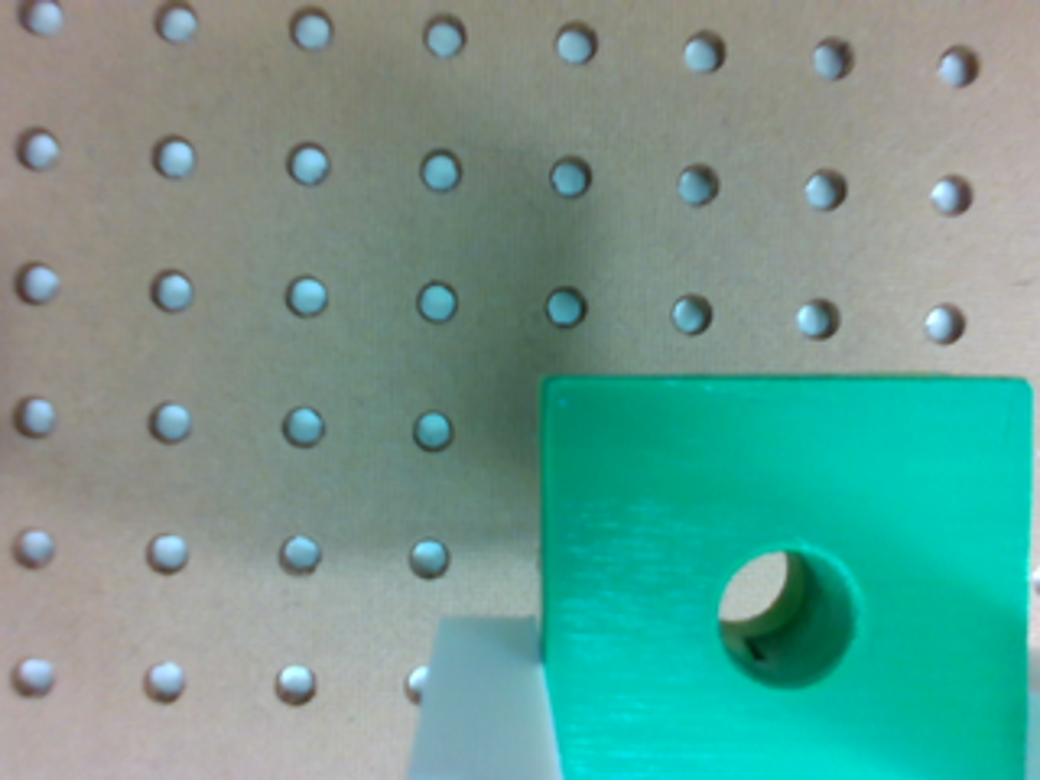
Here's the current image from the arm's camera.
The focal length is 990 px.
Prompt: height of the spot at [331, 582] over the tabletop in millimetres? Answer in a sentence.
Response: It's 0 mm up.

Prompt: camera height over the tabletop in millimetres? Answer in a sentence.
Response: The camera is at 194 mm.

